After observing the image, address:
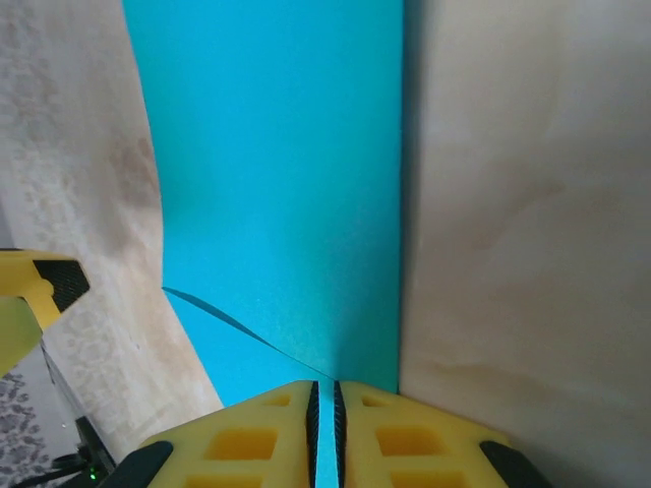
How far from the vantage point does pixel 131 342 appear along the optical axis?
0.223 meters

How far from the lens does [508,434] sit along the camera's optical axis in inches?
2.59

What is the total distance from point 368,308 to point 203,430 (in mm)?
37

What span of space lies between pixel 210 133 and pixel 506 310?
8.1 cm

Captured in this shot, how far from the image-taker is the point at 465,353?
0.068 metres

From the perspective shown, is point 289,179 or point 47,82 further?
point 47,82

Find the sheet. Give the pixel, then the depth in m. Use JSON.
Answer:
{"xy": [286, 173], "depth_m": 0.086}

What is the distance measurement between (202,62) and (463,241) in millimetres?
76

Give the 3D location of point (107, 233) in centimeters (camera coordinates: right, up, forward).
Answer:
(-11.1, 0.8, 20.2)

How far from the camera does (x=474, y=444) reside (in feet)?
0.204

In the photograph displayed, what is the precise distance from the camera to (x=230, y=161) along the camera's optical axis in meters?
0.099

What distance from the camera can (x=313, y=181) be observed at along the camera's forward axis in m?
0.081

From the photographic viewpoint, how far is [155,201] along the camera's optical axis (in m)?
0.146

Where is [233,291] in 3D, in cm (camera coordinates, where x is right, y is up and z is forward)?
(-2.6, -1.2, 11.5)

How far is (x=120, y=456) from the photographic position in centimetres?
35.9

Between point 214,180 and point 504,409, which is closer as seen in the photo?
point 504,409

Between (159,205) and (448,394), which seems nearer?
(448,394)

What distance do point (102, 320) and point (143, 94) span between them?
0.633 ft
